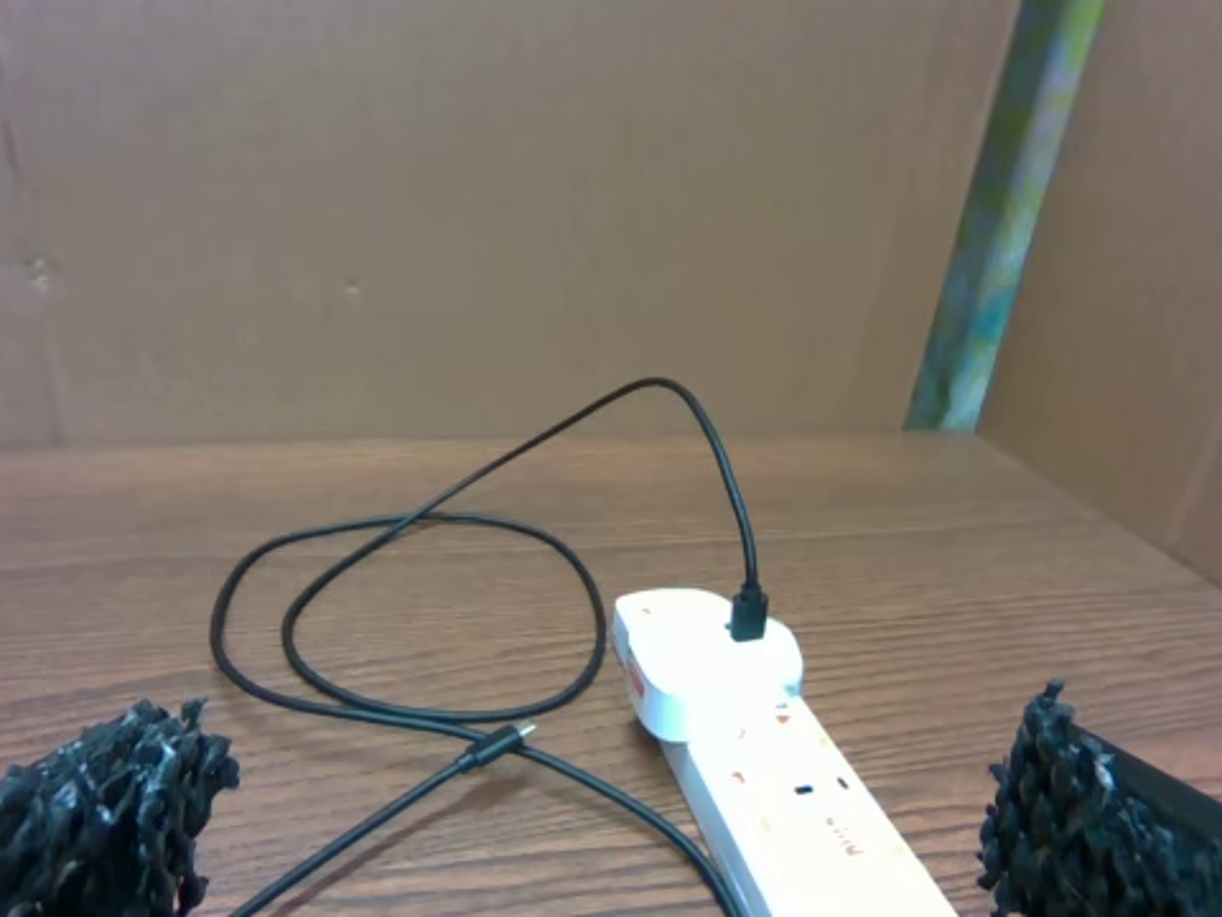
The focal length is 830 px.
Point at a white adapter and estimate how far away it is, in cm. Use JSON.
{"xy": [810, 852], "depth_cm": 28.0}
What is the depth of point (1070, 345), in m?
0.625
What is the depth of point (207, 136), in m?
0.508
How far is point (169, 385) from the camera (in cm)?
56.1
